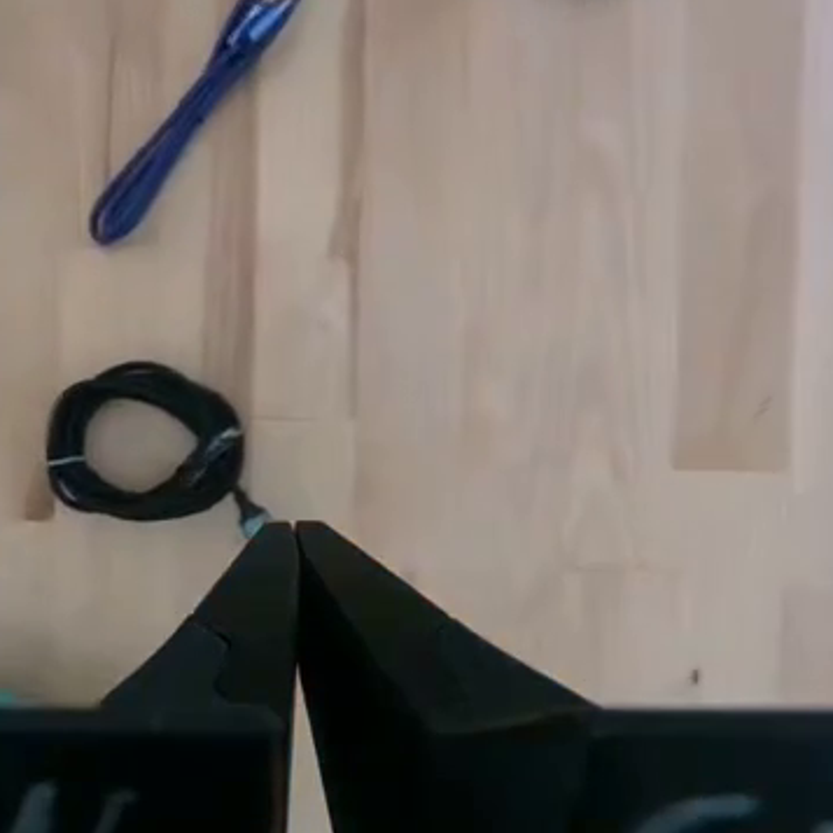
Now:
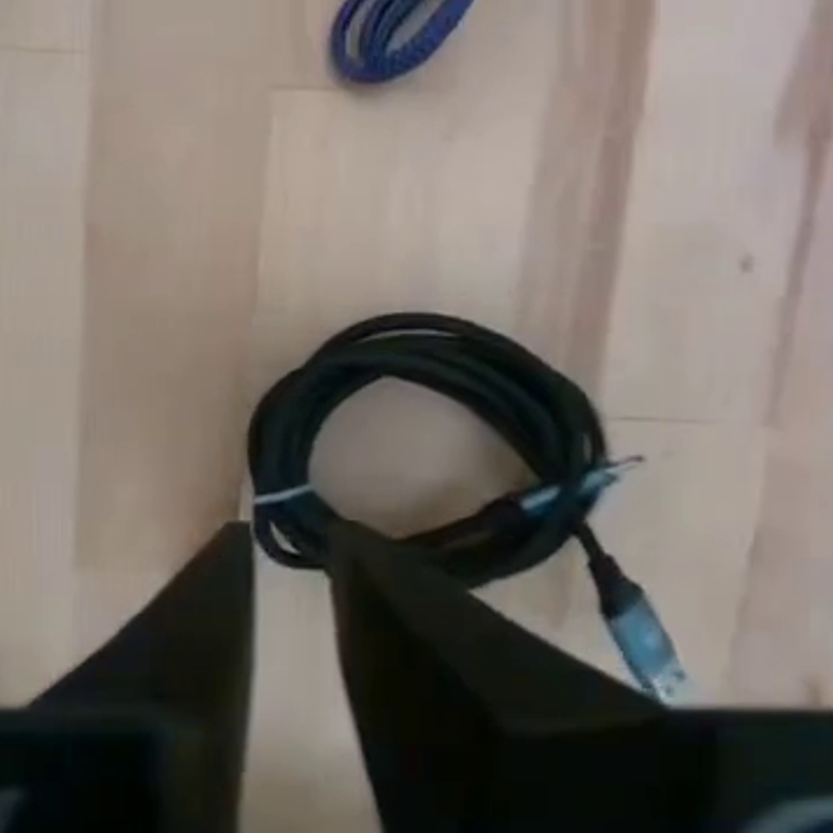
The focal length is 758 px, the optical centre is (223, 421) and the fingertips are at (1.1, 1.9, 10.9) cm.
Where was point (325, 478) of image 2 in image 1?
[95, 458]
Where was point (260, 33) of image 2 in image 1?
[54, 222]
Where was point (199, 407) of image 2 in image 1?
[27, 421]
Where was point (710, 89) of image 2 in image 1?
[292, 235]
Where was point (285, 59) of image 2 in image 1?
[67, 235]
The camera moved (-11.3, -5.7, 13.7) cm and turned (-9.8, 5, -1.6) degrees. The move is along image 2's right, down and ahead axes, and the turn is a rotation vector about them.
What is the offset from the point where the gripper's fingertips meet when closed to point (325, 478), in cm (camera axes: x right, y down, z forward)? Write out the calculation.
Same point in image 1: (95, 458)
Lens distortion: small
With the camera's turn undone = (95, 458) rotated by (9.8, -5, 1.6) degrees = (25, 323)
Shift in x = 25 - 325 = -300 px
Pixels from centre = 25 - 223 = -198 px
Depth = (focal length * move right - pixels from centre * move ahead) / shift = (758 * (-11.3) - (-198) * 13.7) / (-300) = (-8565.4 - (-2712.6)) / (-300) = -5852.8 / (-300) = 19.5 cm
Right of the camera = (x - centre x) * depth / focal length = (325 - 223) * 19.5 / 758 = 2.6 cm
Down from the camera = (y - centre y) * depth / focal length = (478 - 421) * 19.5 / 758 = 1.5 cm
From the fingertips = (right, down, depth) - fingertips = (2.6, 1.5, 19.5) - (1.1, 1.9, 10.9) = (1.5, -0.4, 8.6) cm
Between the fingers? no
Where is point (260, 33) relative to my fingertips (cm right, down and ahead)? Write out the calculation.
Same point in image 1: (54, 222)
Lens distortion: small
With the camera's turn undone = (54, 222) rotated by (9.8, -5, 1.6) degrees = (-22, 62)
Shift in x = -22 - 260 = -282 px
Pixels from centre = -22 - 223 = -245 px
Depth = (focal length * move right - pixels from centre * move ahead) / shift = (758 * (-11.3) - (-245) * 13.7) / (-282) = (-8565.4 - (-3356.5)) / (-282) = -5208.9 / (-282) = 18.5 cm
Right of the camera = (x - centre x) * depth / focal length = (260 - 223) * 18.5 / 758 = 0.9 cm
Down from the camera = (y - centre y) * depth / focal length = (33 - 421) * 18.5 / 758 = -9.5 cm
From the fingertips = (right, down, depth) - fingertips = (0.9, -9.5, 18.5) - (1.1, 1.9, 10.9) = (-0.2, -11.4, 7.6) cm
Between the fingers? no
